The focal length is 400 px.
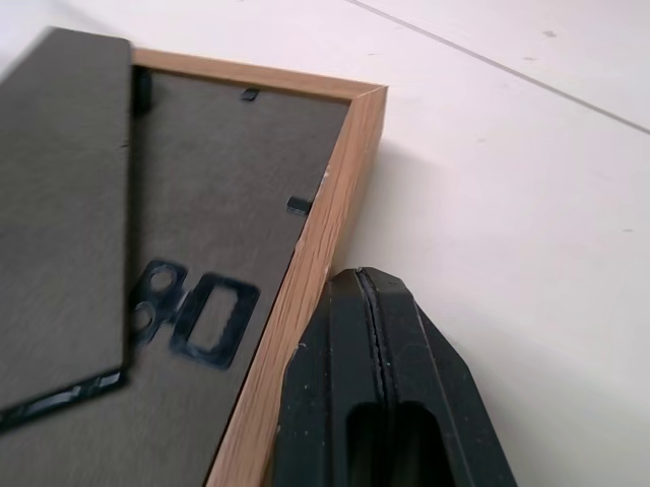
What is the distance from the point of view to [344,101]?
131 mm

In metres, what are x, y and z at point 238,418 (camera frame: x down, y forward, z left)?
(0.034, 0.078, 0.016)

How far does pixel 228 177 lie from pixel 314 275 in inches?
1.72

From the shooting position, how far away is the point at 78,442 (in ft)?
0.27

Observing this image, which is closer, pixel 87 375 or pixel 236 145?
pixel 87 375

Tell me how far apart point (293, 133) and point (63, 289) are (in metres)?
0.08

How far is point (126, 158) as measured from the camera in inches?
4.77

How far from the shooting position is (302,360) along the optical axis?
0.211ft

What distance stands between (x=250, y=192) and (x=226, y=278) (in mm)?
27

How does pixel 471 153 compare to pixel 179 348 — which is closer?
pixel 179 348

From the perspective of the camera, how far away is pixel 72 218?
0.357ft

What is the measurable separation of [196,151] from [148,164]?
0.050 feet

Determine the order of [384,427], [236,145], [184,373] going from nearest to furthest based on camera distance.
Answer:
[384,427]
[184,373]
[236,145]

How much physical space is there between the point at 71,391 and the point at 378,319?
0.227ft

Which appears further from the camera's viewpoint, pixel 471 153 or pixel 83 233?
pixel 471 153

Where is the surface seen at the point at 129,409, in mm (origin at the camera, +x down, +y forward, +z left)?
(35, 84, 40)

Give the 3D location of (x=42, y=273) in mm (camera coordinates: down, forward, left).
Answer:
(8, 100, 70)

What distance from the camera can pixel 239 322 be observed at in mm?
93

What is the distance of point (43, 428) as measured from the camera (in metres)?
0.08

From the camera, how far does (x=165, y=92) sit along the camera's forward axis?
0.14 m

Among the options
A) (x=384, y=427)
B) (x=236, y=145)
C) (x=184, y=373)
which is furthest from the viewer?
(x=236, y=145)

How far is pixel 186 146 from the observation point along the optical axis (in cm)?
12.5

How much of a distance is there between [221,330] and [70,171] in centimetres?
7.0
